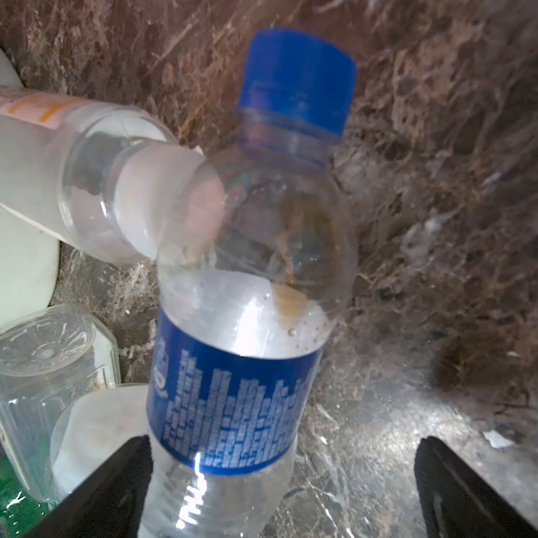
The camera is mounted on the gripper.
Approach-axis distance from fingertips to the orange-labelled bottle at (41, 186), please. Roughly is fine. Reply in plain English.
=> Looks like 5 cm.
To get the tool pointing straight at the orange-labelled bottle at (41, 186), which way do I go and by how much? Roughly is fine. Reply in plain English.
=> Adjust 9 cm to the left and 7 cm up.
How far is it from the fingertips to the blue-labelled bottle at (232, 387)? Roughly is fine. Reply in plain English.
=> 3 cm from the fingertips.
